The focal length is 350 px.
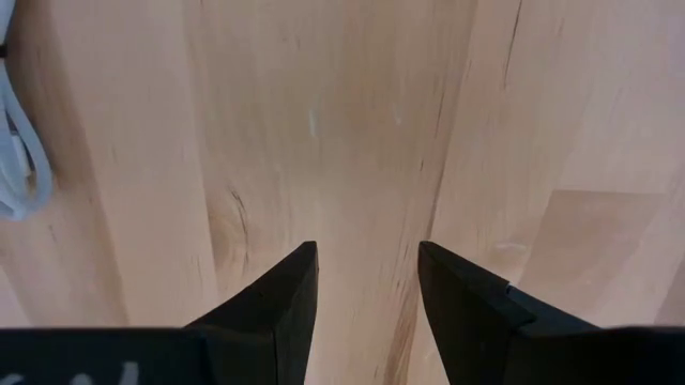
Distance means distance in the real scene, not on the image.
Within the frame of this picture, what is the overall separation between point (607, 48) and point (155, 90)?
0.518 feet

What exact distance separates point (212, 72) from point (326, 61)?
40mm

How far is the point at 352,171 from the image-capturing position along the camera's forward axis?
0.137 meters

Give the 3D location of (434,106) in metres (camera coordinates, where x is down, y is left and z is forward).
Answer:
(-0.032, -0.034, 0.126)

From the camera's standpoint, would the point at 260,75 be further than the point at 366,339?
No

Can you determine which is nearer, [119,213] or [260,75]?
[260,75]

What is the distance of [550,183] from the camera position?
0.142 metres

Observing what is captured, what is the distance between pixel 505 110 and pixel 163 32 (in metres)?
0.122

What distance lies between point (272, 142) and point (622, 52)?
12.8 cm

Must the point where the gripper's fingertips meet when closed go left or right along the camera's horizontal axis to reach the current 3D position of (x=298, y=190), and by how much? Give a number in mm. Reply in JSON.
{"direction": "left", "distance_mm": 28}

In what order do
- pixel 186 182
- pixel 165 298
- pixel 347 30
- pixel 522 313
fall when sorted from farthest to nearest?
pixel 165 298 → pixel 186 182 → pixel 347 30 → pixel 522 313

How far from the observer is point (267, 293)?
70 mm

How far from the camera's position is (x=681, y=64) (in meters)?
0.122

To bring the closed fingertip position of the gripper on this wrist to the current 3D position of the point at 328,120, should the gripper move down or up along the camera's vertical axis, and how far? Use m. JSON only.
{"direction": "up", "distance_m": 0.046}

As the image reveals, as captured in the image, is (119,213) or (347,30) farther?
(119,213)

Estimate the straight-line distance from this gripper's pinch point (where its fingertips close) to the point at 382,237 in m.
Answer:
0.043

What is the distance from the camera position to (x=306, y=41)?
11.5 cm

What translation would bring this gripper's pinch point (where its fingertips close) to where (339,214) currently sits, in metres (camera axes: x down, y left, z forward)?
(-0.010, 0.011, 0.037)

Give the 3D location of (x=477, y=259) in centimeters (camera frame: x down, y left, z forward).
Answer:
(2.9, -6.3, 15.9)

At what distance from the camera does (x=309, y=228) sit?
0.487 ft

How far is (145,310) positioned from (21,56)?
0.116 m

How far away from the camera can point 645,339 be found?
0.122 feet

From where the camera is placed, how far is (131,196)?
0.139 metres

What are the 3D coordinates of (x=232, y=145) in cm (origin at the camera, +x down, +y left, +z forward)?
(-1.9, 4.1, 13.1)

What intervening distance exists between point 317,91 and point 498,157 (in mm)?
75

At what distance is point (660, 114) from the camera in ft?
0.427

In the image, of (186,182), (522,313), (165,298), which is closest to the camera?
(522,313)
